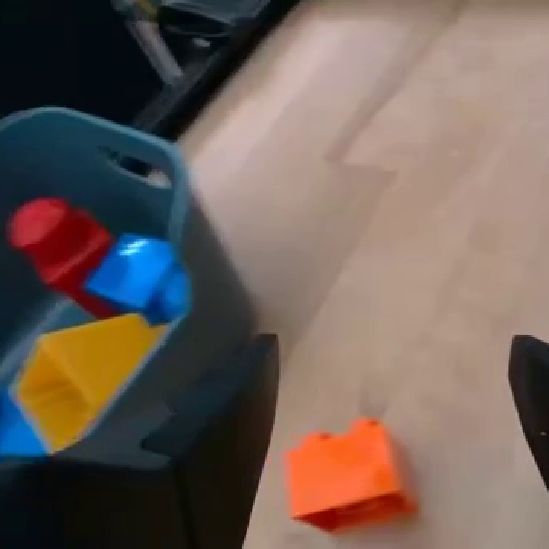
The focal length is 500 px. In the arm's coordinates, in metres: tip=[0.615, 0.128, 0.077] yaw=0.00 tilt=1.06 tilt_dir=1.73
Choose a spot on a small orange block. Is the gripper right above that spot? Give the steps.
Small orange block: pixel (342, 473)
Where the gripper would land: (439, 466)
Gap right in the picture ≈ -0.027 m
Gap up in the picture ≈ -0.007 m
Picture right, in the arm's axes = (cos(yaw), sin(yaw)) = (cos(0.00), sin(0.00)) = (1.000, 0.000)
Picture up, in the arm's axes = (-sin(yaw), cos(yaw)) = (0.000, 1.000)
Move = gap right · picture right + gap up · picture up = -0.027 · (1.000, 0.000) + (-0.007) · (0.000, 1.000) = (-0.027, -0.007) m
Goal = tip + move = (0.615, 0.128) + (-0.027, -0.007) = (0.588, 0.121) m
Length of the move = √((-0.027)² + (-0.007)²) = 0.028 m
Lined up (within 0.02 m)? 0.028 ≥ 0.02, so no
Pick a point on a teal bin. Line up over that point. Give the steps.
Teal bin: pixel (41, 307)
Where the gripper would land: (439, 466)
Gap right in the picture ≈ -0.191 m
Gap up in the picture ≈ 0.094 m
Picture right, in the arm's axes = (cos(yaw), sin(yaw)) = (cos(0.00), sin(0.00)) = (1.000, 0.000)
Picture up, in the arm's axes = (-sin(yaw), cos(yaw)) = (0.000, 1.000)
Move = gap right · picture right + gap up · picture up = -0.191 · (1.000, 0.000) + 0.094 · (0.000, 1.000) = (-0.191, 0.094) m
Goal = tip + move = (0.615, 0.128) + (-0.191, 0.094) = (0.424, 0.222) m
Length of the move = √((-0.191)² + 0.094²) = 0.213 m
Lined up already (within 0.02 m)? 0.213 ≥ 0.02, so no
